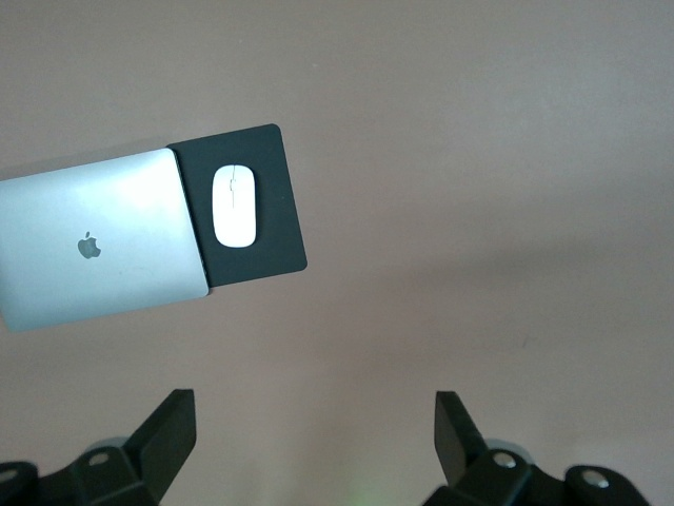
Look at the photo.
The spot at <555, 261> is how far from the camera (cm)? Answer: 60.1 centimetres.
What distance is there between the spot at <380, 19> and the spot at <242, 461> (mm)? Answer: 683 millimetres.
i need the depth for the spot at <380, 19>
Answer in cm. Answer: 53.4 centimetres.
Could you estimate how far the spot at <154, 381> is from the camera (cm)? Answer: 62.1 centimetres.
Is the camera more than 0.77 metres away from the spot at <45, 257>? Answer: No.
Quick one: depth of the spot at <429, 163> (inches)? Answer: 22.5 inches.
